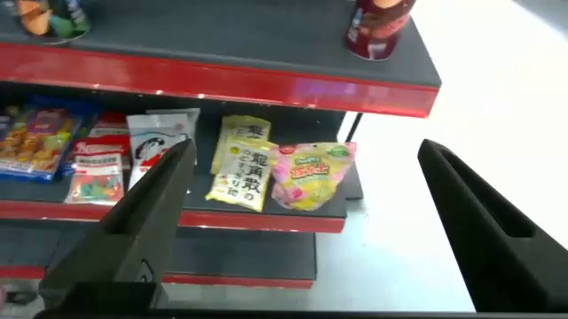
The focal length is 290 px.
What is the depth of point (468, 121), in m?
1.707
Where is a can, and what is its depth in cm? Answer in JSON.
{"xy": [382, 16], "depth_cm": 31.9}
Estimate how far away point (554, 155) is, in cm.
165.4
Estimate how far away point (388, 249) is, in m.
1.216
